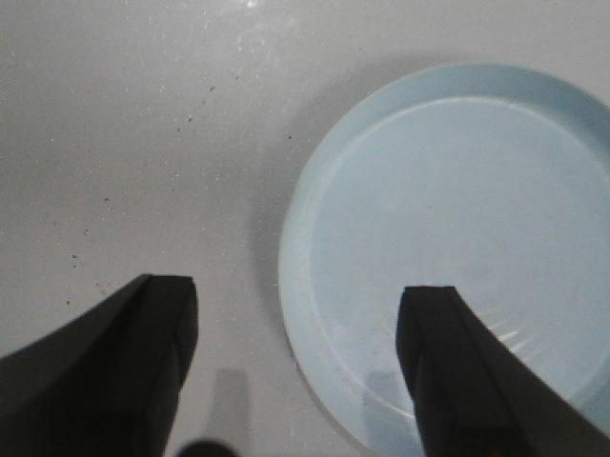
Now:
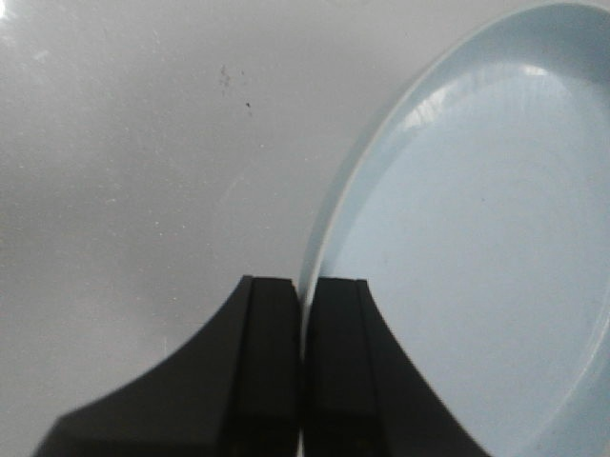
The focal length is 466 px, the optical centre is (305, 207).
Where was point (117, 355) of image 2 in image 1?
[577, 249]
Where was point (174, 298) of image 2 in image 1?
out of view
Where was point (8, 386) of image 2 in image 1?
[491, 236]
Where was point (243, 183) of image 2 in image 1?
out of view
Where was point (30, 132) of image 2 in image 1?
[577, 42]
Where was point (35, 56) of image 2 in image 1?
out of view
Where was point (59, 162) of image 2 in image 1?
[590, 73]
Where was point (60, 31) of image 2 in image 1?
out of view
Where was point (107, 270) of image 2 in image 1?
[594, 175]
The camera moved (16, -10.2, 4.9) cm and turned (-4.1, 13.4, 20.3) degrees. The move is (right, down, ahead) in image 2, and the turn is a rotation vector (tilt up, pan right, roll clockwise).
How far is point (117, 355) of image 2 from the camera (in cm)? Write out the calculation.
In image 1: (577, 249)
Lens distortion: small
Corrected for the turn = (577, 249) rotated by (4.1, -13.4, -20.3) degrees = (441, 144)
Disparity in x = 441 − 117 = 324 px
Pixels from centre = 441 − 305 = 136 px
Depth = (focal length × move right − pixels from centre × move ahead) / disparity = (466 × 16 − 136 × 4.9) / 324 = (7456 − 666.4) / 324 = 6789.6 / 324 = 21.0 cm
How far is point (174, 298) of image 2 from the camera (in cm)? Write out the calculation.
In image 1: out of view, so can't triangulate
Depth ≈ 22.1 cm
